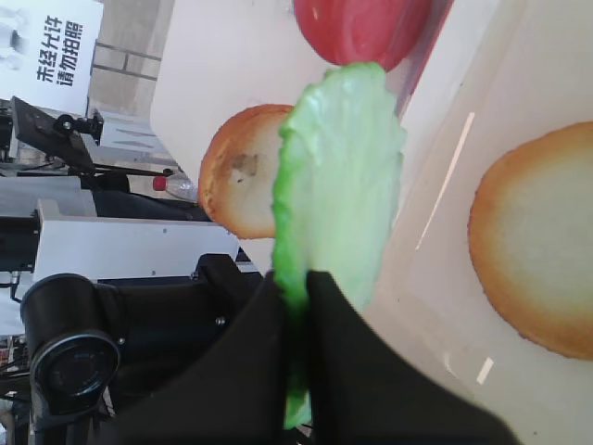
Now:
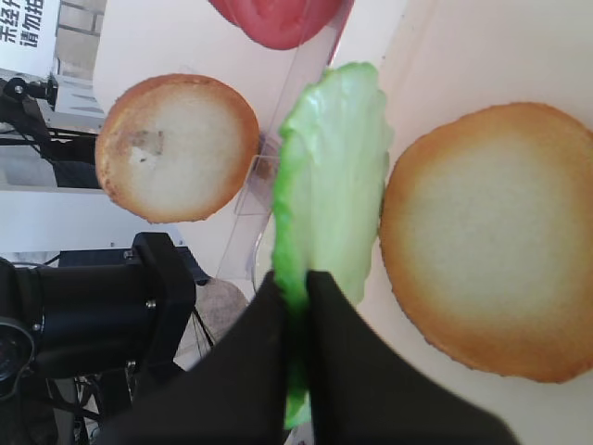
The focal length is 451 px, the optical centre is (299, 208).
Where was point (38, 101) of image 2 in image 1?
[83, 136]
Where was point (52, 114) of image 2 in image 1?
[95, 148]
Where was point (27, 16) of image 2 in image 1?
[64, 57]
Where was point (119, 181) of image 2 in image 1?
[220, 199]
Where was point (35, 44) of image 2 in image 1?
[71, 83]
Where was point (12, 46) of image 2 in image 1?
[49, 85]
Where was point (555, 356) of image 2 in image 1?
out of view
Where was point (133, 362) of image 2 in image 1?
hidden
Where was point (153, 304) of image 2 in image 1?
[222, 321]
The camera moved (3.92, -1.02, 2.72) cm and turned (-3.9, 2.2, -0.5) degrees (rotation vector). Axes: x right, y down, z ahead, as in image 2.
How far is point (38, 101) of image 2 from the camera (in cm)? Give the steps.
Match in image 1: (83, 136)
Lens distortion: small
With the camera's turn undone = (83, 136) rotated by (3.9, -2.2, 0.5) degrees = (59, 100)
Disparity in x = 59 − 38 = 21 px
Pixels from centre = 59 − 299 = -240 px
Depth = (focal length × move right − pixels from centre × move ahead) ÷ disparity = (451 × 3.92 − (-240) × 2.72) ÷ 21 = (1767.92 − (-652.8)) ÷ 21 = 2420.72 ÷ 21 = 115.3 cm
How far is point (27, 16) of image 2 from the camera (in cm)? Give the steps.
Match in image 1: (64, 57)
Lens distortion: small
With the camera's turn undone = (64, 57) rotated by (3.9, -2.2, 0.5) degrees = (36, 16)
Disparity in x = 36 − 27 = 9 px, too small to triangulate
Estimated depth ≈ 242.5 cm
